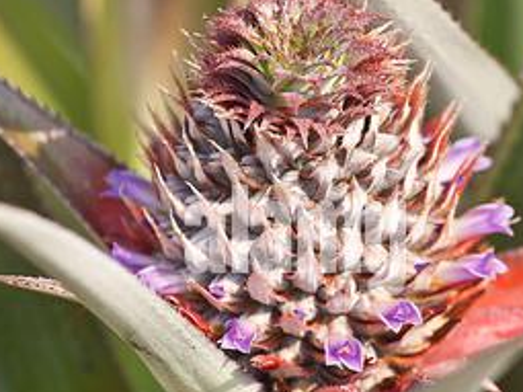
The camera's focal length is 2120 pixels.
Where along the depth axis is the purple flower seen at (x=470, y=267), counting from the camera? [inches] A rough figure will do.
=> 21
